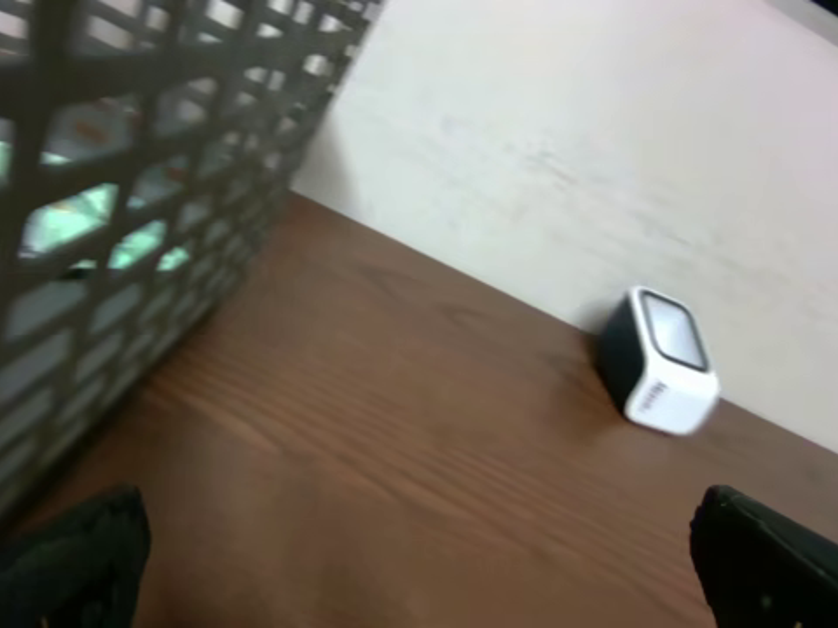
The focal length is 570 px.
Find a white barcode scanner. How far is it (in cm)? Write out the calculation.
Position in the image: (650, 354)
Edges: (626, 296), (682, 433)
Size in the image = √((682 - 626)² + (433 - 296)²) = 148 px
Actual size ≈ 13.9 cm
Depth = focal length · actual size / size in the image = 570 · 13.9 / 148 = 53.5 cm
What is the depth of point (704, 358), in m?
0.537
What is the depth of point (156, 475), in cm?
27.1
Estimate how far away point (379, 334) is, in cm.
45.5
